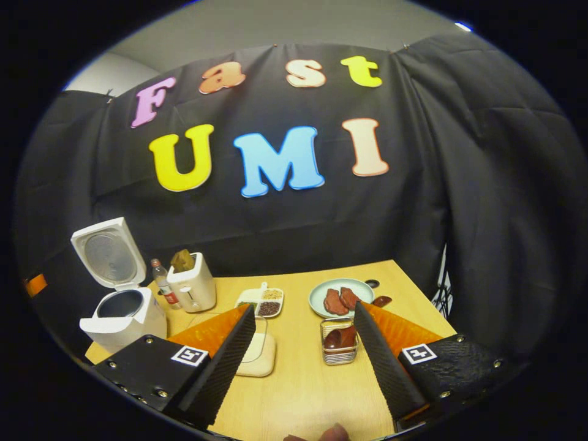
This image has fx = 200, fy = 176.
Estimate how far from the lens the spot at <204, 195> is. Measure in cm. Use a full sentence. The spot at <204, 195> has a depth from the camera of 75.9 cm.
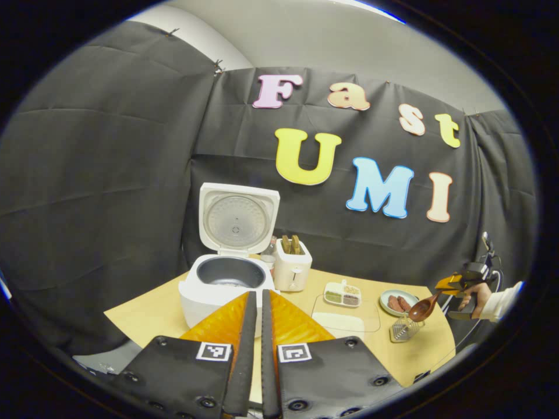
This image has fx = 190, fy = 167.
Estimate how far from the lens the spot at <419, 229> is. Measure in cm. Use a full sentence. The spot at <419, 229> has a depth from the camera of 83.6 cm.
